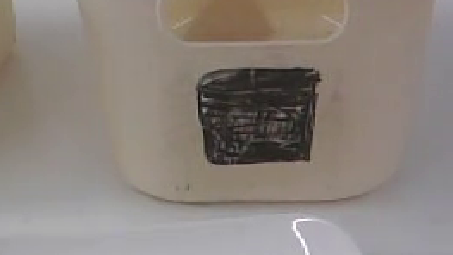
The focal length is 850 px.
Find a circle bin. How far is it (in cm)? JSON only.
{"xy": [257, 18], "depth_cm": 61.5}
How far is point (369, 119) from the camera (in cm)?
40.2
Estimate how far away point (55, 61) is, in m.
0.606
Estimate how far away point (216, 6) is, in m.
0.617
